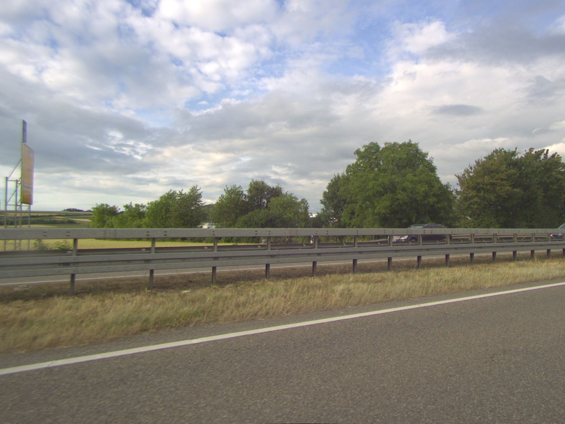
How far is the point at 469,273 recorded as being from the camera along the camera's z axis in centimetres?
833

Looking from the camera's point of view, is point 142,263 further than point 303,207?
No

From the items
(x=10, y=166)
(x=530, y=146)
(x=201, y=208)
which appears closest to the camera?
(x=10, y=166)

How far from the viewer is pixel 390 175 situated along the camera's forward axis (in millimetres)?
32865

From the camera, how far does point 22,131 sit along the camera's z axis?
52.9 ft

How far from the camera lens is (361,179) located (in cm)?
3550

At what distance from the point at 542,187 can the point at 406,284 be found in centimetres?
3892

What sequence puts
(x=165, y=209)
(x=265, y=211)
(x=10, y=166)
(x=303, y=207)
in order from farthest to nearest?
(x=165, y=209)
(x=303, y=207)
(x=265, y=211)
(x=10, y=166)

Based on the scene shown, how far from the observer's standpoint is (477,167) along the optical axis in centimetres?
3076

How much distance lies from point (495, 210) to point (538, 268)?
28693 mm

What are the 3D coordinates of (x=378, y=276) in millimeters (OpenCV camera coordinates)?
(2285, 1465, 8080)

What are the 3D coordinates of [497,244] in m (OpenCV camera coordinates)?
(7.88, 1.14, 12.24)

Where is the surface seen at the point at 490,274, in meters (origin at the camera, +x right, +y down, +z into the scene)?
(5.10, 1.48, 8.18)

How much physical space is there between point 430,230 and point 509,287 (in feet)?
13.1

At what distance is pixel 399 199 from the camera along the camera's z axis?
32.9 m

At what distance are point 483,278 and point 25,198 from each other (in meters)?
18.9

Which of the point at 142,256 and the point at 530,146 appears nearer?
the point at 142,256

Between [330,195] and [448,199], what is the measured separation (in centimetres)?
1365

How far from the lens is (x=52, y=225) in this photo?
669 centimetres

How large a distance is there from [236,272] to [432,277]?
4756mm

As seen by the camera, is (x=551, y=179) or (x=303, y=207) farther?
(x=303, y=207)

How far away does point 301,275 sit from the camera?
859 cm

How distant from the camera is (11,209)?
1696 centimetres
